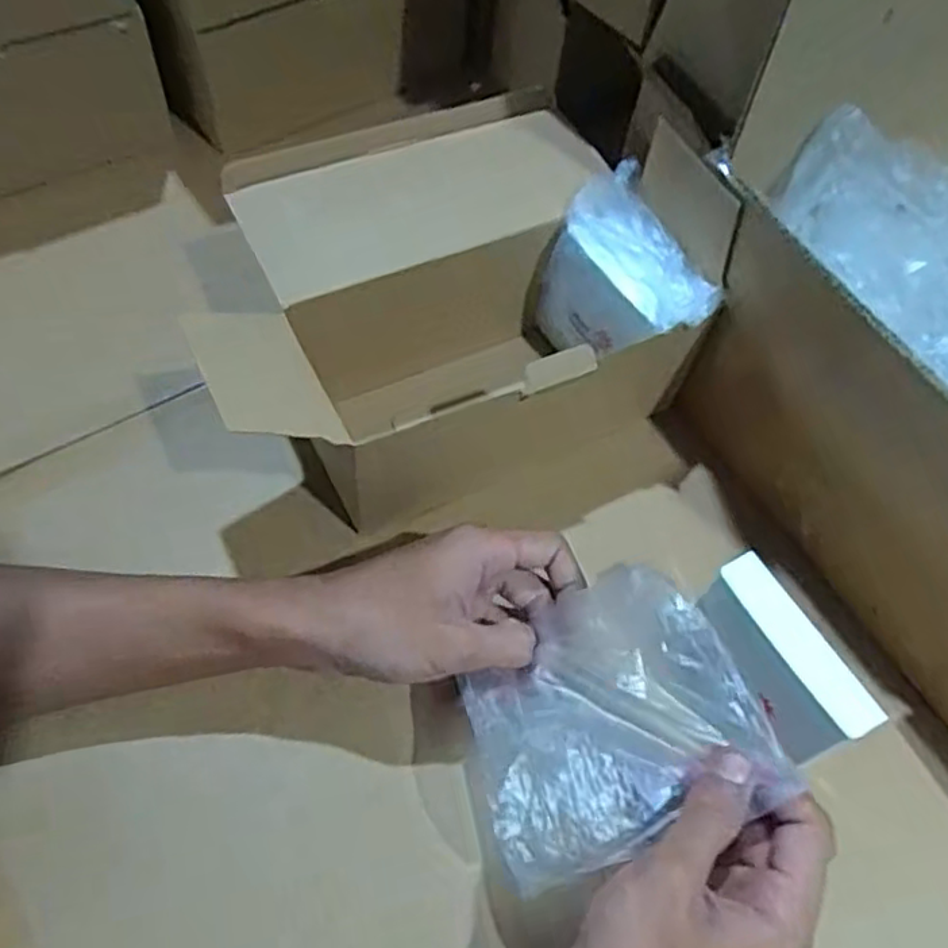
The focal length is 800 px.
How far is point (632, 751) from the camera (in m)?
0.321
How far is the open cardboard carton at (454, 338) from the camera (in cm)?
45.5
